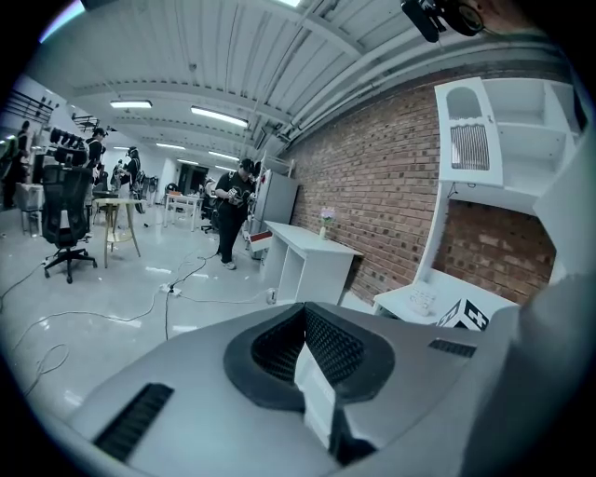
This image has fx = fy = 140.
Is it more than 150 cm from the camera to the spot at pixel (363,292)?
No.
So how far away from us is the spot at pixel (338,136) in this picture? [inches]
63.7 in.
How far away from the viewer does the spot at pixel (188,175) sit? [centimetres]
365.6 cm.
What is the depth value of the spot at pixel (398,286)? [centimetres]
84.0 cm.
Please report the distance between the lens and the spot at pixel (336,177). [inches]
62.3 in.
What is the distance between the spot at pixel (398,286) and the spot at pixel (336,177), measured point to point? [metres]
1.319 m.
